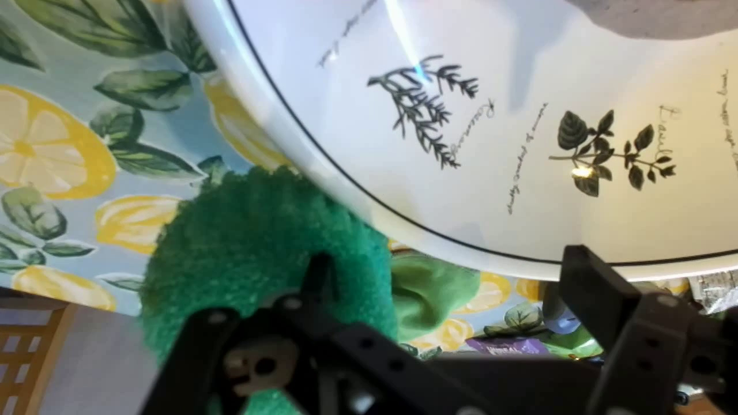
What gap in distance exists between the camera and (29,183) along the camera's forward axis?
0.794 ft

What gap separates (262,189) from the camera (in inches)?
6.19

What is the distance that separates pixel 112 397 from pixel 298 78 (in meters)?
1.336

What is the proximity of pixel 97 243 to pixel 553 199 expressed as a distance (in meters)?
0.286

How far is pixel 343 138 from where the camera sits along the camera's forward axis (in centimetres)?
14.6

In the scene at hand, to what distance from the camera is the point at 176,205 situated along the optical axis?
26.0cm

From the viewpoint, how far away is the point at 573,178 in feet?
0.670

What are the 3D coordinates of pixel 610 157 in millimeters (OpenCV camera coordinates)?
(116, -25, 204)

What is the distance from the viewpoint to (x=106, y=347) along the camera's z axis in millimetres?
1182

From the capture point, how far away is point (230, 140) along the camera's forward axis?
0.221 metres

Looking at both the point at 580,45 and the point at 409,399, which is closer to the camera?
the point at 409,399

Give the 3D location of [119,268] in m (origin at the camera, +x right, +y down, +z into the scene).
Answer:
(-0.184, 0.044, 0.309)

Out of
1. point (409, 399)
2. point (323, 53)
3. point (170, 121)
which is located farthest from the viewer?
point (170, 121)

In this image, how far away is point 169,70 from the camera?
18.9 cm

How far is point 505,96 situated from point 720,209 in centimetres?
12.3

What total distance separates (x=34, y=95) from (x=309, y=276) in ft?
0.561

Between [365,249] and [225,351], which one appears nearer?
[225,351]

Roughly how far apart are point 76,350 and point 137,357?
0.503ft

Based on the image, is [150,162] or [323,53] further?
[150,162]

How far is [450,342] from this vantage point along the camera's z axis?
1.444 feet

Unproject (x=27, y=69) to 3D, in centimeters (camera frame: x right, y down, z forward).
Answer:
(-15.2, -6.1, 18.8)

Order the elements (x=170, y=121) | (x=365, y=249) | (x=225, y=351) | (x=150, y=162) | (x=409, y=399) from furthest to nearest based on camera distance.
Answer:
(x=150, y=162) > (x=170, y=121) > (x=365, y=249) > (x=225, y=351) > (x=409, y=399)

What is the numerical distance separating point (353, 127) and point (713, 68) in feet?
0.528
